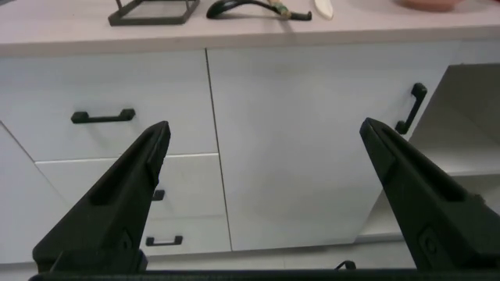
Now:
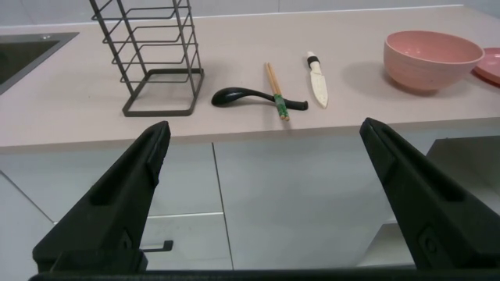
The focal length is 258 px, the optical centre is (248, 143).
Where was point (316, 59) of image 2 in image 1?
out of view
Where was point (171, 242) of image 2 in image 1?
[162, 192]
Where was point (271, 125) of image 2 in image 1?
[271, 30]
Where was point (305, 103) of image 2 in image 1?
[309, 14]
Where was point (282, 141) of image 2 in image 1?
[283, 51]
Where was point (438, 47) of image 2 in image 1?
out of view
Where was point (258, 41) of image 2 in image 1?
out of view
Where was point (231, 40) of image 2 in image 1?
out of view
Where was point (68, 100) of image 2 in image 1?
[51, 18]
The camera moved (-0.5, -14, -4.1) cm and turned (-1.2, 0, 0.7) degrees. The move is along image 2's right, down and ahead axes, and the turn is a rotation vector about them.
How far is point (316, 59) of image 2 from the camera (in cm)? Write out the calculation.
In image 1: out of view, so can't triangulate
Depth ≈ 53.9 cm
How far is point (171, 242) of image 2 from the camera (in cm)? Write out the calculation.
In image 1: (162, 192)
Lens distortion: small
Corrected for the turn = (162, 192) rotated by (1.2, 0, -0.7) degrees = (163, 187)
Shift in y = 187 - 242 = -55 px
Pixels from centre = 187 - 143 = 44 px
Depth = (focal length × move down - pixels from centre × move ahead) / shift = (258 × (-14) - 44 × (-4.1)) / (-55) = (-3612 - (-180.4)) / (-55) = -3431.6 / (-55) = 62.4 cm
